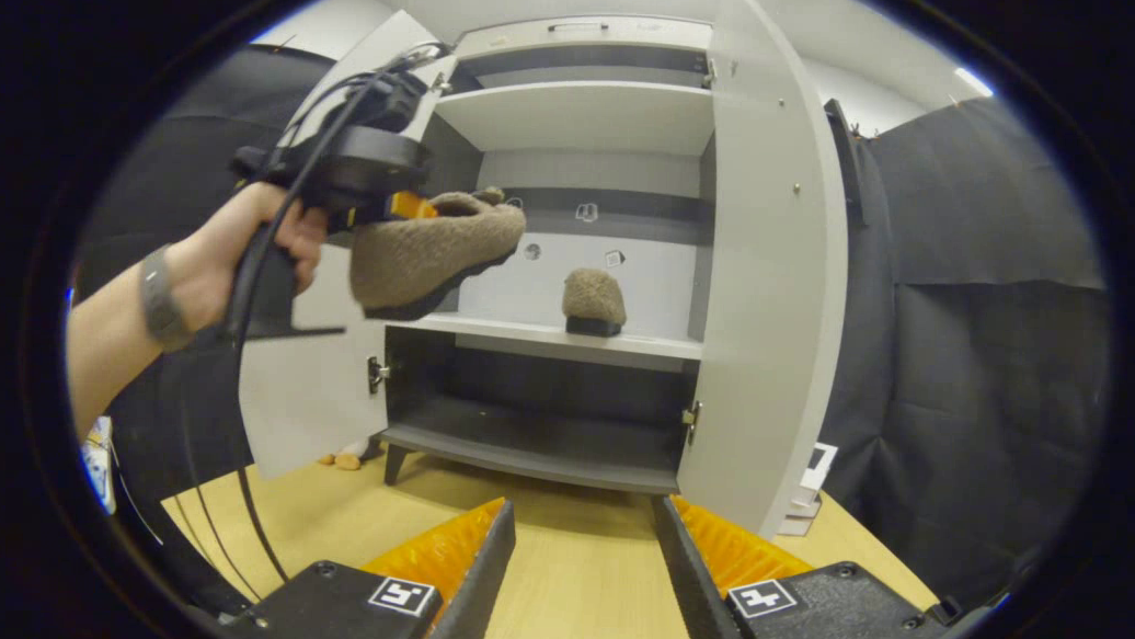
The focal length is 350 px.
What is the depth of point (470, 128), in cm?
53.7
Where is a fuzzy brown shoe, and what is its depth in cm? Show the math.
Location: (596, 316)
Opposite edges: (563, 302), (622, 302)
Size in the image = 622 − 563 = 59 px
Physical size ≈ 6.9 cm
Distance from the camera = focal length × physical size ÷ size in the image = 350 × 6.9 ÷ 59 = 40.9 cm
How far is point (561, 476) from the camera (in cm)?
41.3
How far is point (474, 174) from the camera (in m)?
0.664
